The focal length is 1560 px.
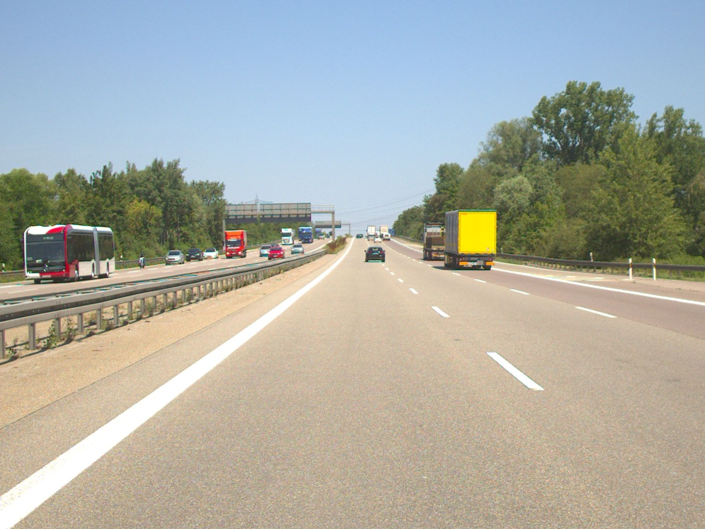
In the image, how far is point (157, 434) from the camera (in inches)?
502

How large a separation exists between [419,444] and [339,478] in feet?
6.39

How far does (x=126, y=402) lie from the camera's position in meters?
15.3

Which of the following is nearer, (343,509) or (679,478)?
(343,509)

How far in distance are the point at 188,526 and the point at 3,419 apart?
5673mm

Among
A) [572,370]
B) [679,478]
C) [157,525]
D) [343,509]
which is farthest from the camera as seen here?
[572,370]

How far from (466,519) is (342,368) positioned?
1118 centimetres

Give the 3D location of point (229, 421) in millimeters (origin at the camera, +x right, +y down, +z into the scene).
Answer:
(-1077, 1368, 13721)

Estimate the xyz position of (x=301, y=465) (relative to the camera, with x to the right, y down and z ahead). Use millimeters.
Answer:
(-355, 1398, 10906)

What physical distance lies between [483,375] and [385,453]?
7.15 m

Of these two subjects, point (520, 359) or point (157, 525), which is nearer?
point (157, 525)

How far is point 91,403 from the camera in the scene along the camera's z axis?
1531 cm

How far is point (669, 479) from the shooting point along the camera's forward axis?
10339mm

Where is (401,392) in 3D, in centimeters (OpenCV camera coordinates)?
(52, 135, 1655)

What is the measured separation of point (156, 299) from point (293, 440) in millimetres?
23465

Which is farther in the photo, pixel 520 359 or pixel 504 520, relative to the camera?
pixel 520 359

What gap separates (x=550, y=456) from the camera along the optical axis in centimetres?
1150

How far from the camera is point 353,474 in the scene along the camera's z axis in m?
10.6

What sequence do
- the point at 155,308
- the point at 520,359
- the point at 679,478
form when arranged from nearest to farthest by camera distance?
1. the point at 679,478
2. the point at 520,359
3. the point at 155,308

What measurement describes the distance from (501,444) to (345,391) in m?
4.61

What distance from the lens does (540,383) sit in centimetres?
1766

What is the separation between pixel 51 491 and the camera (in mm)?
10041

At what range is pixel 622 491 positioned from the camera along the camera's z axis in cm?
989
